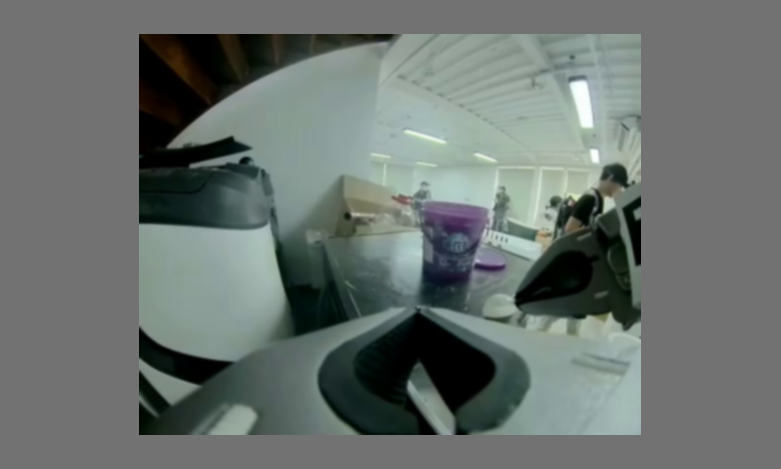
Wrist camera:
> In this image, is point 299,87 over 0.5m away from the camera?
yes
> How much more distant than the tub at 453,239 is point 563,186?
3.00m
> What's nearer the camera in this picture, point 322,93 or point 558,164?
point 322,93
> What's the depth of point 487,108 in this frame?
2.13m
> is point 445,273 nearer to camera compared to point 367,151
yes
